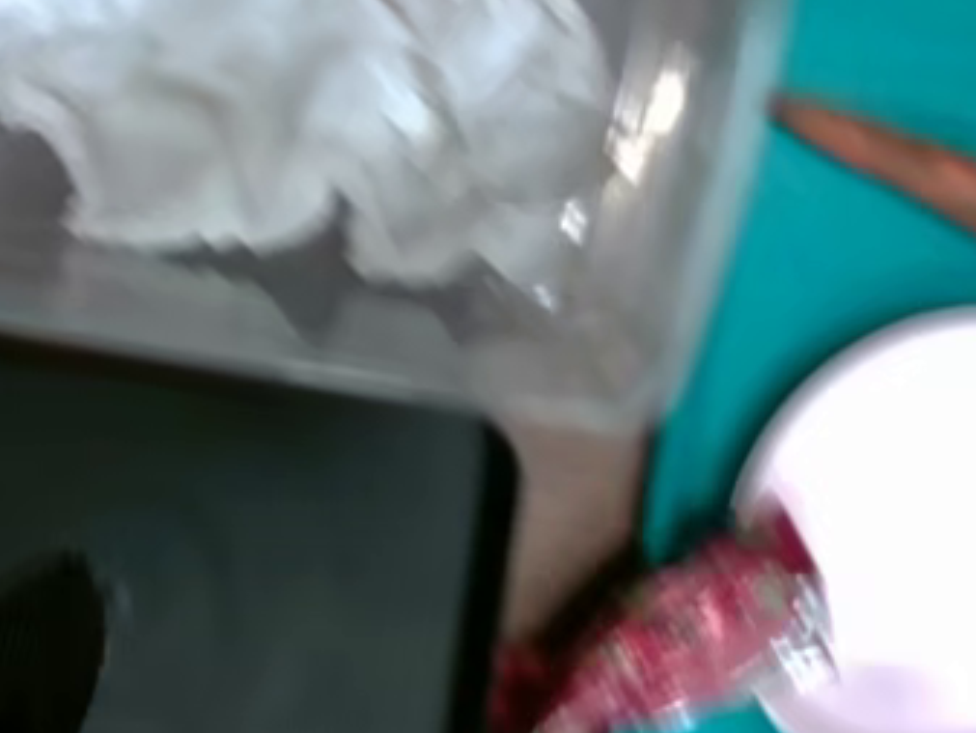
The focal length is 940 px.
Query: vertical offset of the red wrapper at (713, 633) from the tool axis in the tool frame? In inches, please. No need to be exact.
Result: Down: 7 inches.
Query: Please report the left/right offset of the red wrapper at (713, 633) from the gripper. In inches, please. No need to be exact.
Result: Right: 2 inches.
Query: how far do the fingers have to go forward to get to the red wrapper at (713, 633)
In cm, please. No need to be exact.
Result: 16 centimeters.
